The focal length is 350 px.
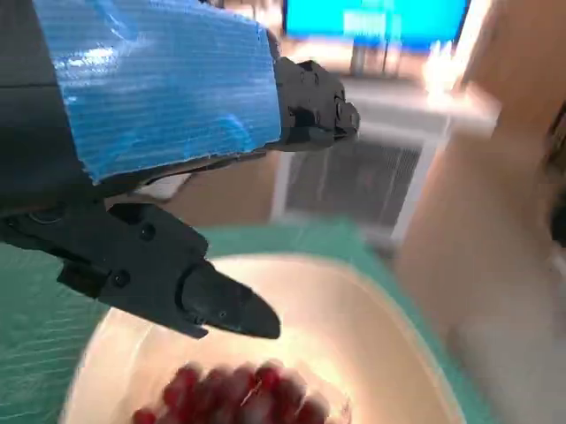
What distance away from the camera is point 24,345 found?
279mm

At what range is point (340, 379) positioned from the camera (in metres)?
0.27

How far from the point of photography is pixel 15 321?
298mm

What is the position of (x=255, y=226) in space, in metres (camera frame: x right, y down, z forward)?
(-0.034, 0.016, 0.440)

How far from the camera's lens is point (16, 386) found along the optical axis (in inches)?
9.91

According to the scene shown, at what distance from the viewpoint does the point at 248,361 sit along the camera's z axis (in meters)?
0.28

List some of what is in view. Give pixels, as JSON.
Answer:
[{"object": "plate", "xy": [371, 326]}, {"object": "blurred grapes", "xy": [237, 398]}]

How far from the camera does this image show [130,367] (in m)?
0.23

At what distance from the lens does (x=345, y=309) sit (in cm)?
28.5

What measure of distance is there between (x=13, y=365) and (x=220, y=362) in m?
0.16

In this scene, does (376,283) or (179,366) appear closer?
(179,366)

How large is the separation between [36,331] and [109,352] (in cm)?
12.6

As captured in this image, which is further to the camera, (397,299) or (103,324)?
(397,299)

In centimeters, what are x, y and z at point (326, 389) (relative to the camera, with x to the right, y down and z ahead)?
(3.4, 13.2, 25.9)

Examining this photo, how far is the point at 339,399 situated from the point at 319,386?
17mm

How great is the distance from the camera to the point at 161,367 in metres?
0.25
